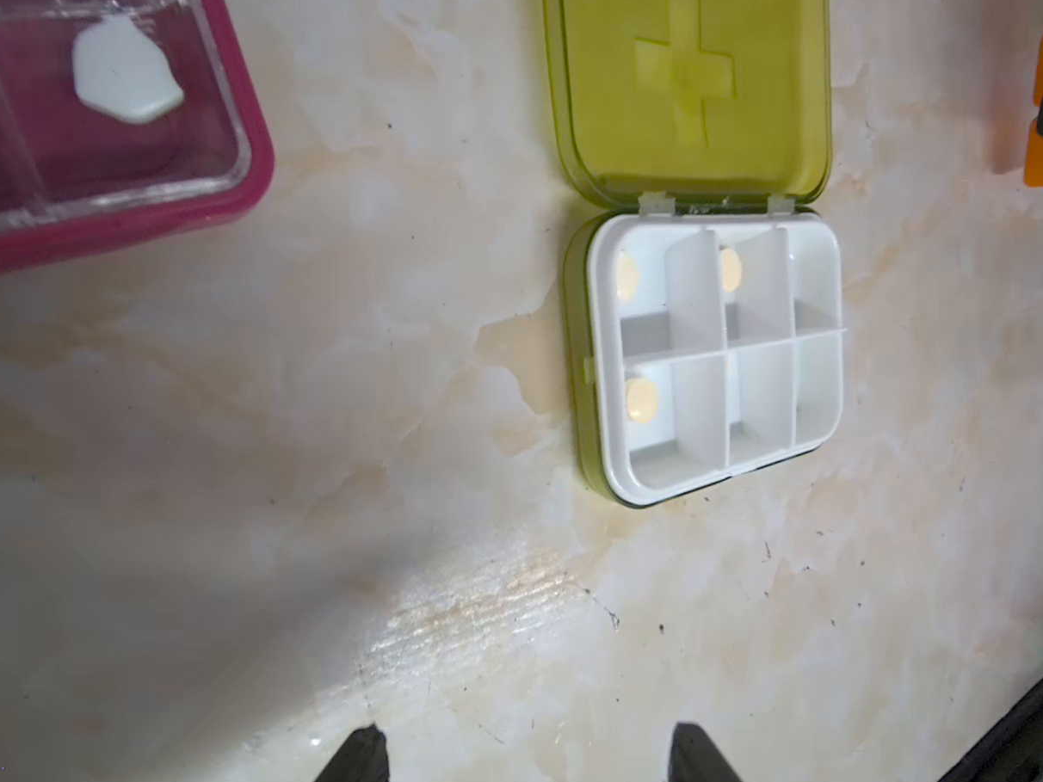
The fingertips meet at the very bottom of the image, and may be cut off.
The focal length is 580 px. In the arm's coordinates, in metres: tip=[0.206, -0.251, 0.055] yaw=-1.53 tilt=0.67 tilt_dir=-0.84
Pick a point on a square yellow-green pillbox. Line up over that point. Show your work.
Square yellow-green pillbox: pixel (705, 360)
Spot straight below the gripper: (419, 668)
Error right in the picture ≈ 0.074 m
Error up in the picture ≈ 0.066 m
Picture right, in the arm's axes = (cos(yaw), sin(yaw)) = (cos(-1.53), sin(-1.53)) = (0.041, -0.999)
Picture up, in the arm's axes = (-sin(yaw), cos(yaw)) = (0.999, 0.041)
Move = error right × picture right + error up × picture up = 0.074 × (0.041, -0.999) + 0.066 × (0.999, 0.041) = (0.069, -0.071) m
New position = tip + move = (0.206, -0.251) + (0.069, -0.071) = (0.275, -0.322) m
Length of the move = √(0.069² + (-0.071)²) = 0.099 m
Already lined up (within 0.02 m)? 0.099 ≥ 0.02, so no
